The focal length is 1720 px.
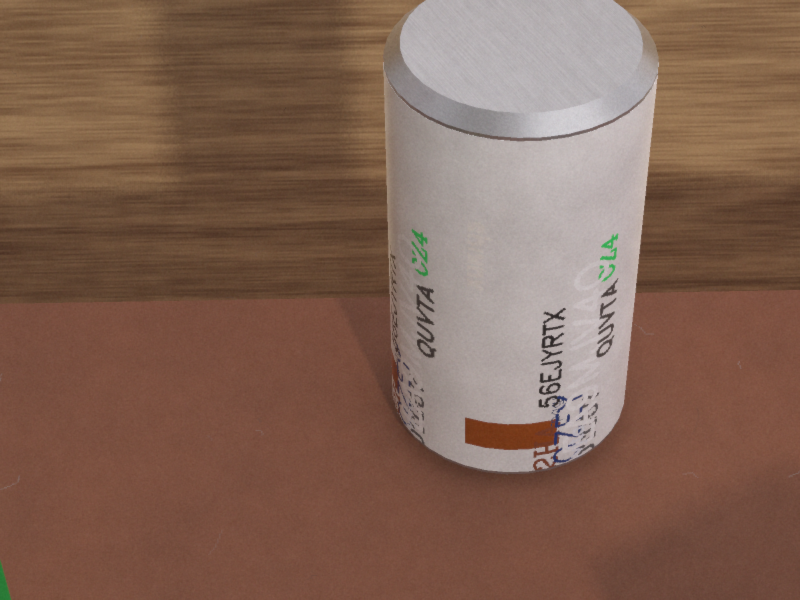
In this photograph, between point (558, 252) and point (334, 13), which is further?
point (334, 13)

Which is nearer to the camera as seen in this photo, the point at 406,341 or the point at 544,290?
the point at 544,290

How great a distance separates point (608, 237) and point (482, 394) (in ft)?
0.186

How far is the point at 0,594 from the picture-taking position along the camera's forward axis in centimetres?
32.0

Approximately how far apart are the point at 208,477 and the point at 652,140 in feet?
1.302

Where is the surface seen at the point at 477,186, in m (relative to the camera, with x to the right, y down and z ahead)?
(0.018, -0.026, 0.401)

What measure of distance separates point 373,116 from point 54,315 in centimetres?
30.5

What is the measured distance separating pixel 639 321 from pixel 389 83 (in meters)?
0.144

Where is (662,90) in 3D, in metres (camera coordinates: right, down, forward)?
(0.120, -0.096, 0.790)

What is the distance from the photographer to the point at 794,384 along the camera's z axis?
496mm

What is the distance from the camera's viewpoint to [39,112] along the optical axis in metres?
0.795

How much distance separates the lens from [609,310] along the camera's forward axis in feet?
1.440

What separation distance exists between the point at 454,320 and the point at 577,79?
0.072 m

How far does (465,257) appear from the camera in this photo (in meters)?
0.418

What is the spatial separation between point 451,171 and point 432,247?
2.7 cm

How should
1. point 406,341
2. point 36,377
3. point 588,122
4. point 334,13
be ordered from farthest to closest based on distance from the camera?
point 334,13 → point 36,377 → point 406,341 → point 588,122

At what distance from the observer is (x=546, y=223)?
0.407m

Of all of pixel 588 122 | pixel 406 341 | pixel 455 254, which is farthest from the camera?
pixel 406 341

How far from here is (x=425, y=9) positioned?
422mm

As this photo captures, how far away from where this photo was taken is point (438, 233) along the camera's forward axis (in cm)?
41.8

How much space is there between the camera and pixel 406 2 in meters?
0.757

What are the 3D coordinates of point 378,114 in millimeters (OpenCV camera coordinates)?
(-10, -86, 798)
